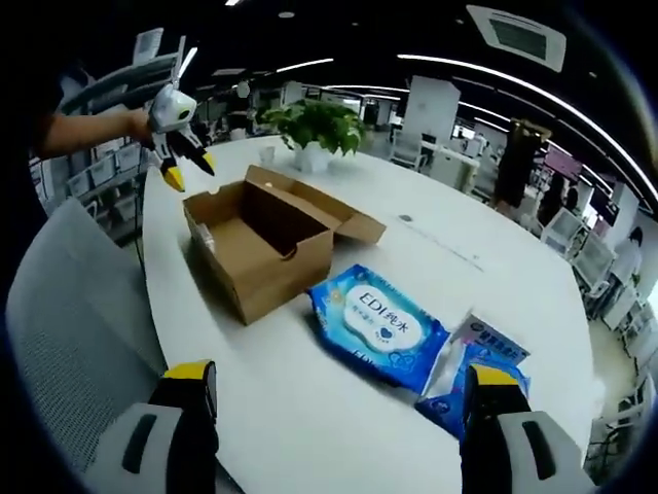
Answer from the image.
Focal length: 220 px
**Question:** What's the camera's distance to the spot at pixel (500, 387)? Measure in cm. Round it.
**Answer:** Close to 7 cm.

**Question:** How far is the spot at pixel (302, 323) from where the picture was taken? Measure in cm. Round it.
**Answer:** 28 cm or so.

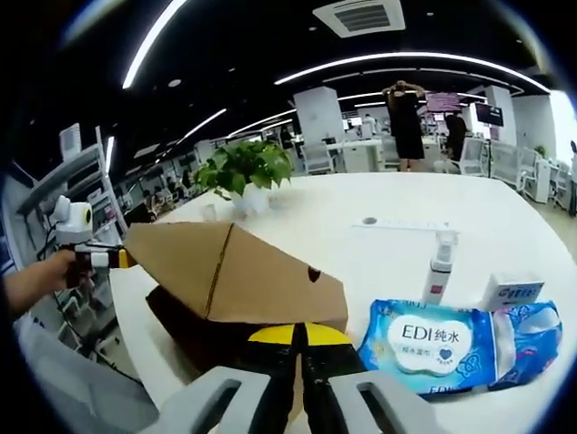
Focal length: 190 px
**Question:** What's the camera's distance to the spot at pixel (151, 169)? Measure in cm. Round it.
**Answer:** Close to 496 cm.

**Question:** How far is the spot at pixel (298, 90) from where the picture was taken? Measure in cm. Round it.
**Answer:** 490 cm or so.

